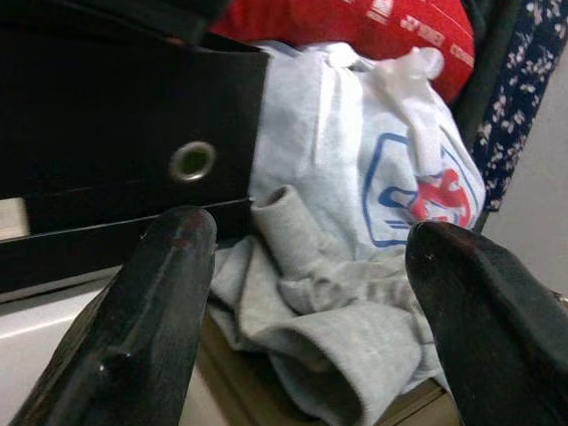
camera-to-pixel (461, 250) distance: 0.08 m
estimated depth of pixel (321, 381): 0.22 m
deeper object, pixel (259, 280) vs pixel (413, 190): Pixel (413, 190)
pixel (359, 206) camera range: 0.33 m
